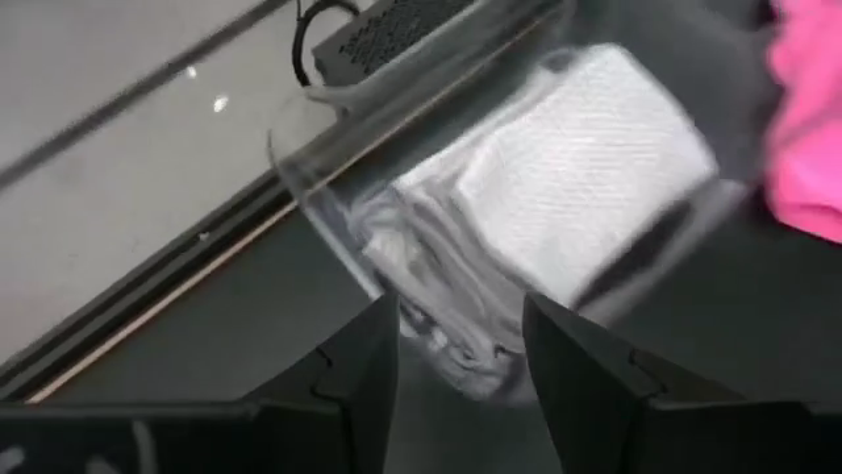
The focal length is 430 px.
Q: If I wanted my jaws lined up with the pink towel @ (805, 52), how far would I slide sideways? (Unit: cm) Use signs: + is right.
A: 27.0
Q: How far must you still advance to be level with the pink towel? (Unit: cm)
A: 24.4
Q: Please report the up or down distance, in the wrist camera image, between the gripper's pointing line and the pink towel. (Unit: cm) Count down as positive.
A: -8.0
